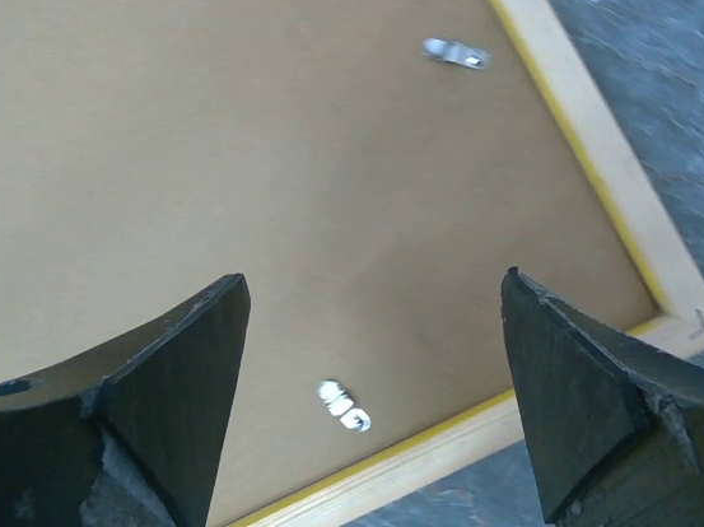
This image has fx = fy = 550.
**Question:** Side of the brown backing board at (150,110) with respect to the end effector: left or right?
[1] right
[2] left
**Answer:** 2

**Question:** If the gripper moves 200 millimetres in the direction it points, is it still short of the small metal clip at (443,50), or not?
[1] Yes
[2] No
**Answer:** 2

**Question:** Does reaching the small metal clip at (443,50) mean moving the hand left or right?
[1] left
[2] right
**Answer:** 2

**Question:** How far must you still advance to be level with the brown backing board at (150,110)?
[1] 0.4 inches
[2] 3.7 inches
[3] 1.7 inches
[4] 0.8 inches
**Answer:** 2

